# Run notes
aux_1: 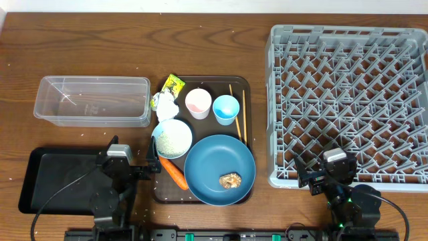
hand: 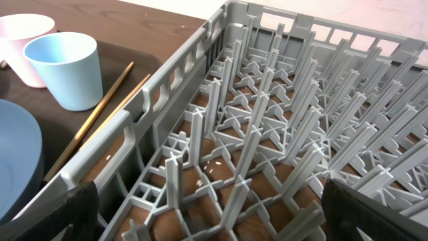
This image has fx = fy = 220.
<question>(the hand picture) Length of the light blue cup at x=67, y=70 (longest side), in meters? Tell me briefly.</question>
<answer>Roughly 0.098 m at its longest.</answer>
